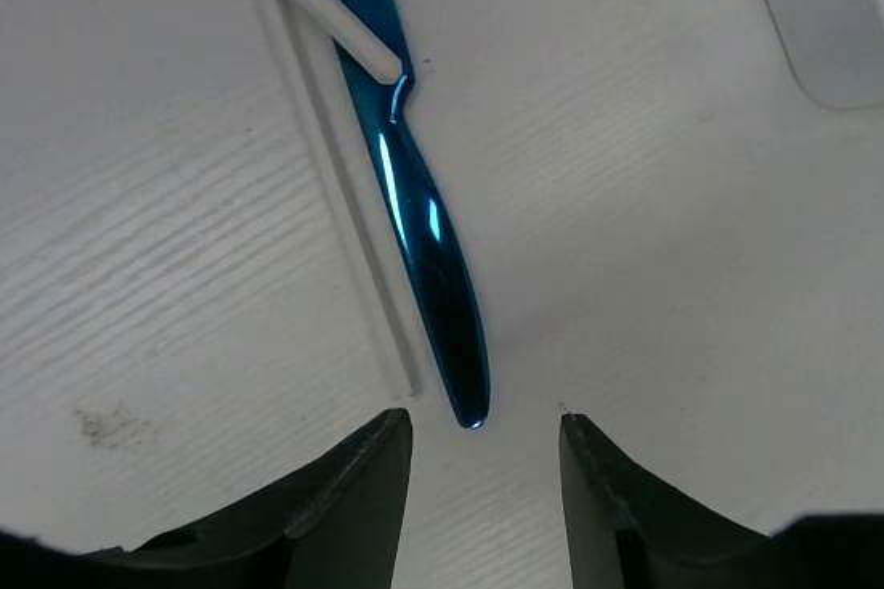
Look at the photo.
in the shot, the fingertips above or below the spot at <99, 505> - above
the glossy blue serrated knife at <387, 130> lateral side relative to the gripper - left
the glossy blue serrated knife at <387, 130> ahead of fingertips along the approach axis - 7.5 cm
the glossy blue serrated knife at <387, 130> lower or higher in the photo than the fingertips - higher
